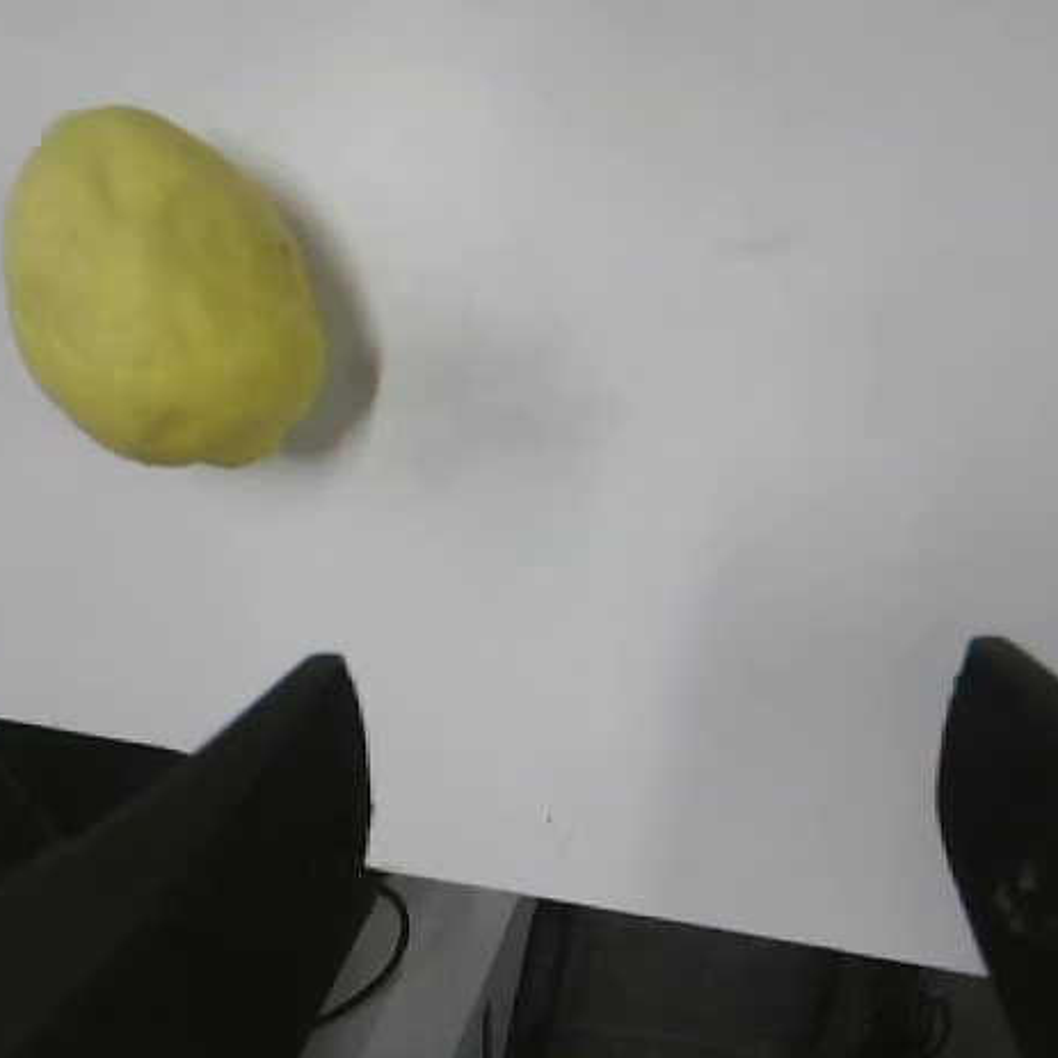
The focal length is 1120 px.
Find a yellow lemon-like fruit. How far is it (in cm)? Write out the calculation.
Location: (154, 286)
Opposite edges: (78, 423), (249, 175)
Size in pixels = √((249 - 78)² + (423 - 175)²) = 301 px
Physical size ≈ 6.1 cm
Depth = focal length · physical size / size in pixels = 1120 · 6.1 / 301 = 22.7 cm
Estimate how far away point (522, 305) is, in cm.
26.7
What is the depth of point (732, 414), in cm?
27.1
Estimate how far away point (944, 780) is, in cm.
12.0
